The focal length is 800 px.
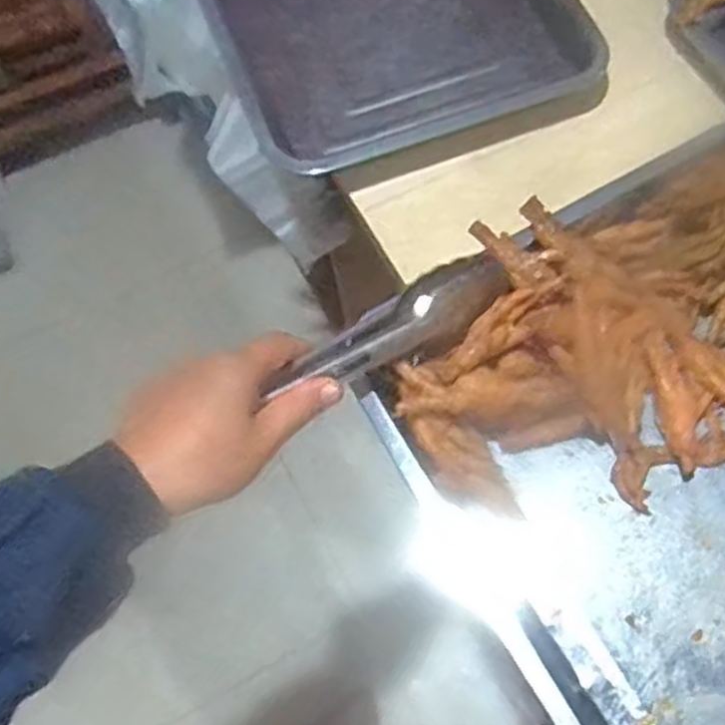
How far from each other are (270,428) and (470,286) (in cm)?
16.2

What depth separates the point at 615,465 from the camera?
0.515m

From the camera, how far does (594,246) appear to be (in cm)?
55.2

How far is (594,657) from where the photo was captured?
482mm

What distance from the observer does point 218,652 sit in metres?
1.383

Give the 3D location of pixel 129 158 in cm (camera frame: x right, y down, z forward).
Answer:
(-45.6, -40.9, 172.7)

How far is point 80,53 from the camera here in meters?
1.711

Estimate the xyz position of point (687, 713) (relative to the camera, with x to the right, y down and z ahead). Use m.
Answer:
(0.201, 0.216, 0.455)

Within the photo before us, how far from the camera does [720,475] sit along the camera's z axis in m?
0.513

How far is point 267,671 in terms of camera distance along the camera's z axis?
53.74 inches

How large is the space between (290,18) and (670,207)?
38.0 centimetres

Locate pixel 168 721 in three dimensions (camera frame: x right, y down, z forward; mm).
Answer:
(-308, 591, 1332)

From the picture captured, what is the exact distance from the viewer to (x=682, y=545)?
0.499 meters

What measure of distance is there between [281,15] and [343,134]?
155 mm

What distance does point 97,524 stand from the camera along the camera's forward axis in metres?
0.404
